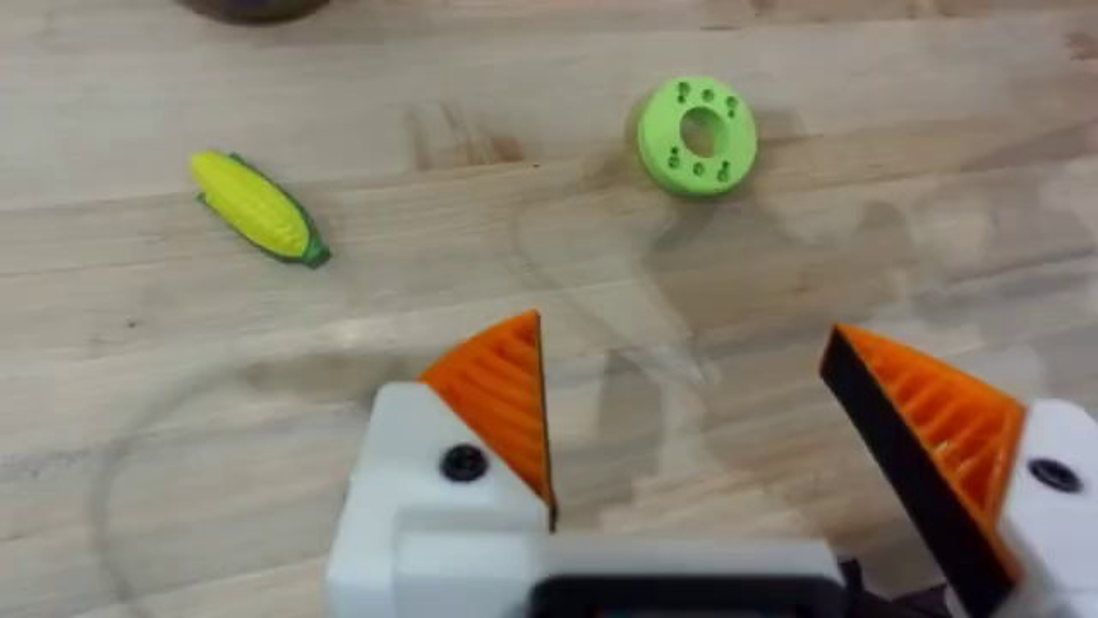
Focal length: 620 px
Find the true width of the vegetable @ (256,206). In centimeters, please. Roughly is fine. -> 4cm
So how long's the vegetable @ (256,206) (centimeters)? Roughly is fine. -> 10cm
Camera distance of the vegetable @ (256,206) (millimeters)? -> 362mm
